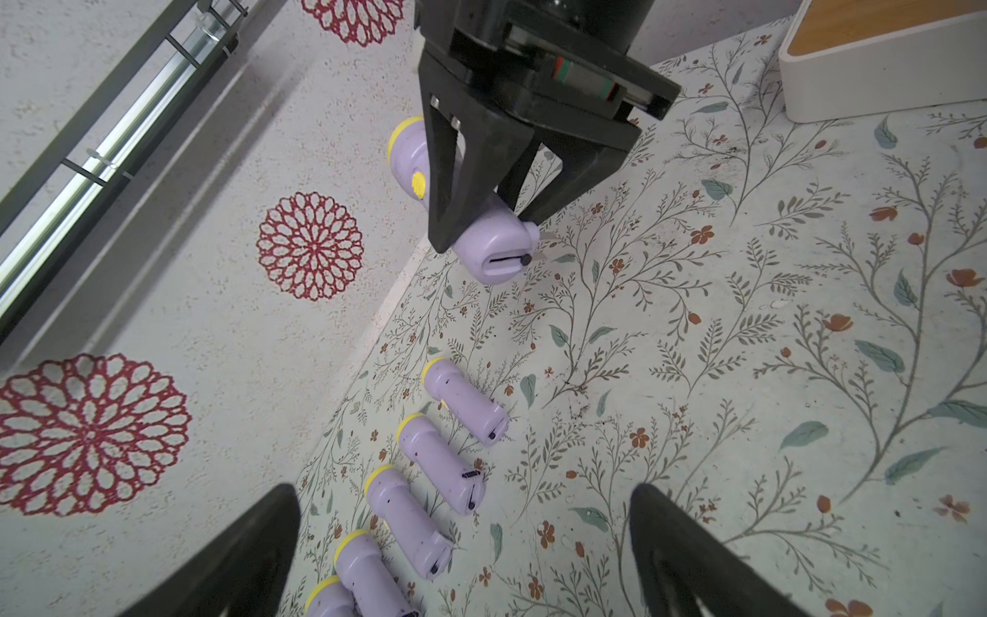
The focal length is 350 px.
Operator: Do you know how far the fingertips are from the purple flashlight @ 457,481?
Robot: 25.3 cm
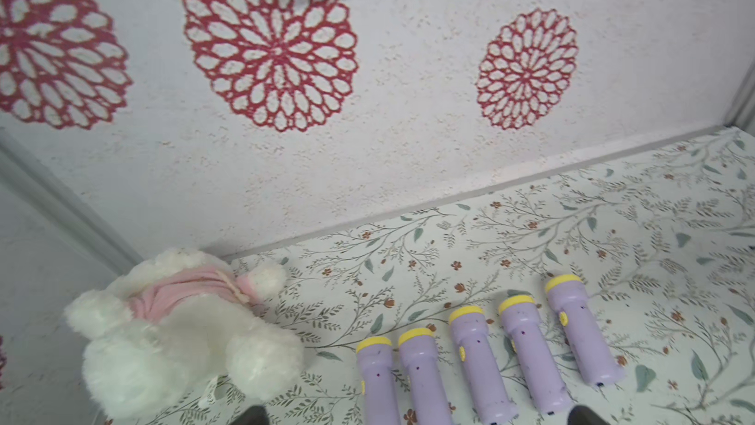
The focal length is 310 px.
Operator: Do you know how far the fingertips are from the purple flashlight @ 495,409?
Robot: 25.5 cm
